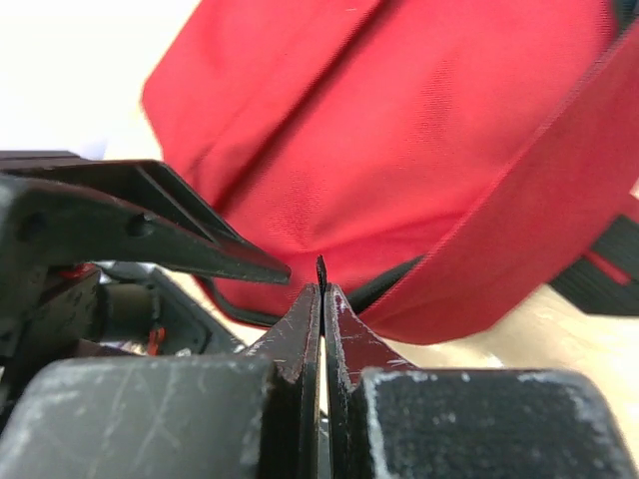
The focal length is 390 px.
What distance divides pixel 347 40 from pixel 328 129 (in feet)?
0.18

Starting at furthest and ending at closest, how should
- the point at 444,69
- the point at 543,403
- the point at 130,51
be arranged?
the point at 130,51, the point at 444,69, the point at 543,403

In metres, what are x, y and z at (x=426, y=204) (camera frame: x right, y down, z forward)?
(0.056, -0.023, 0.220)

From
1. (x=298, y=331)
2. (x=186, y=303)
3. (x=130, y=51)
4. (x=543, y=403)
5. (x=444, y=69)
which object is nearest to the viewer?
(x=543, y=403)

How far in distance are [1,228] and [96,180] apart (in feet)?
0.16

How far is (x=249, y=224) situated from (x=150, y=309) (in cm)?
22.1

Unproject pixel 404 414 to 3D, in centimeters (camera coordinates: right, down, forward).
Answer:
(0.6, 1.3, 3.1)

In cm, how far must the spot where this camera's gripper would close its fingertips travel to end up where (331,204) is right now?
9.9

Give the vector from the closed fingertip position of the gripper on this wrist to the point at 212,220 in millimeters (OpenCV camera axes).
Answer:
(-50, -29, 27)

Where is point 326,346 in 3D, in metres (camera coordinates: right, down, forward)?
(0.000, 0.022, 0.087)

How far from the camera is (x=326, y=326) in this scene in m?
0.10

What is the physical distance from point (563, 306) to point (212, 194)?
24.8 centimetres

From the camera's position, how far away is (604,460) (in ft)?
0.10

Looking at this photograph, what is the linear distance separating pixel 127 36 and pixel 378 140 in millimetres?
522

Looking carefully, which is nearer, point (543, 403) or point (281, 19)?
point (543, 403)

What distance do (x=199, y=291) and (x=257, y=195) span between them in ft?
0.63

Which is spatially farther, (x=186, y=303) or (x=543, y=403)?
(x=186, y=303)

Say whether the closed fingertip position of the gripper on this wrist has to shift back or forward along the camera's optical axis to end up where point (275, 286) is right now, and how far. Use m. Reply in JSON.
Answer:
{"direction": "forward", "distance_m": 0.067}

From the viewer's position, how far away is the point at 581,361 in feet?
0.76

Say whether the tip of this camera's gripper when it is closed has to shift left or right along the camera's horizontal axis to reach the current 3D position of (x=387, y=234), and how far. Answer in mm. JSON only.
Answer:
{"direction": "right", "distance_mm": 36}

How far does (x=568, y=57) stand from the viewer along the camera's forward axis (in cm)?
19.0

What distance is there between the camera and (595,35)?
0.19 metres

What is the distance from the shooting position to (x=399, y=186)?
222 mm

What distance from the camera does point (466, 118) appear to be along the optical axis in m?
0.21

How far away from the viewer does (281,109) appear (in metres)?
0.26

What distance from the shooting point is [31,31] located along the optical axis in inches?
19.64

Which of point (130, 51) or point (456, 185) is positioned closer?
point (456, 185)
